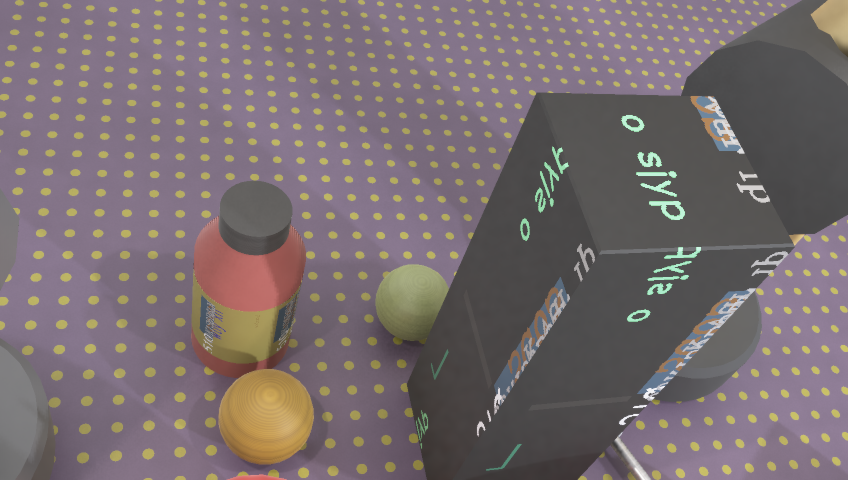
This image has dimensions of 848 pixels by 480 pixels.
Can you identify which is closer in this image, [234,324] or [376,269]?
[234,324]

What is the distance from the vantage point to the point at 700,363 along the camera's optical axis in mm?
458

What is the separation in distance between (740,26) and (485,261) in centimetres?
48.5

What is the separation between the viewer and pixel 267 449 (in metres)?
0.382

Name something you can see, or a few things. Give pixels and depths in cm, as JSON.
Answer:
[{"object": "bottle", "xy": [246, 281], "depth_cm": 37.3}, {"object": "ball", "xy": [410, 301], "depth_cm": 43.8}]

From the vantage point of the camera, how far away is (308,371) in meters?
0.443

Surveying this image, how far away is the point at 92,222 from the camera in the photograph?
467 millimetres

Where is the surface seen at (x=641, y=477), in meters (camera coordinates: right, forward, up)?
(0.108, 0.436, -0.118)

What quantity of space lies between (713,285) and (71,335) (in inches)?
11.88

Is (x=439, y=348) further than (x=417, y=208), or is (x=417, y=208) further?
(x=417, y=208)

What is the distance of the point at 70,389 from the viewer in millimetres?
409

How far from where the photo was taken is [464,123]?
1.895ft

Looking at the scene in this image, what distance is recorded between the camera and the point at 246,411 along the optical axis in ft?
1.248

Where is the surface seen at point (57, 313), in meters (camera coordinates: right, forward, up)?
(-0.180, 0.431, -0.036)

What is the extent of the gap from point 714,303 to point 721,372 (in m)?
0.182

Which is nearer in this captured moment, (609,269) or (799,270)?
(609,269)

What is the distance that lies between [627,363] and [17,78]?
39.4cm

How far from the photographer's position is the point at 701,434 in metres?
0.473
